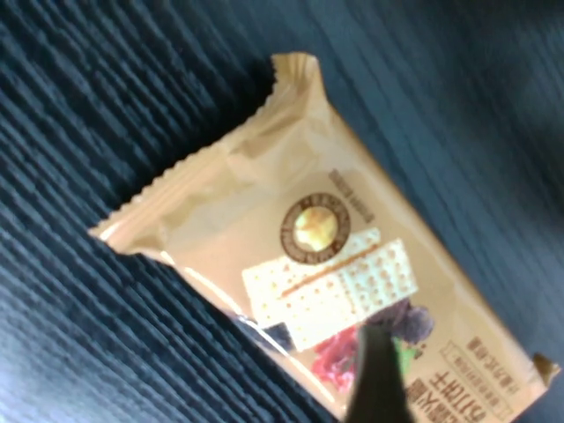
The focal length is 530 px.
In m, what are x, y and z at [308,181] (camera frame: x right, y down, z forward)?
(0.007, -0.010, 0.129)

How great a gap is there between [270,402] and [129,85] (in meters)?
0.10

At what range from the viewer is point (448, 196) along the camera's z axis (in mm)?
166

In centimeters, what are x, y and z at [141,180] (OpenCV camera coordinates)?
(-3.6, -1.1, 13.6)

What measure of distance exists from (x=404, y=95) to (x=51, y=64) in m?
0.09

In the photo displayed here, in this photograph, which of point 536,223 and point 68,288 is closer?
point 68,288

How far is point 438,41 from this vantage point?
154 mm

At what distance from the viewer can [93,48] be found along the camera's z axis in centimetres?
12.5

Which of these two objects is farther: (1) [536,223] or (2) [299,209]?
(1) [536,223]

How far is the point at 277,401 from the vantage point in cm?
17.0

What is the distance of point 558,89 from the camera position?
171 mm

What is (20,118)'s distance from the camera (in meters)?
0.12

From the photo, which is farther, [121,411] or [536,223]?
[536,223]

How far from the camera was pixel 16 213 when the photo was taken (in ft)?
0.42

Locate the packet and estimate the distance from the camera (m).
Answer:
(326, 265), 0.136 m

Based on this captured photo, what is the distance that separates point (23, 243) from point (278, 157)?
0.215ft

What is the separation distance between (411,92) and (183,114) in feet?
0.21

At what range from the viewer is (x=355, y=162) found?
0.435ft
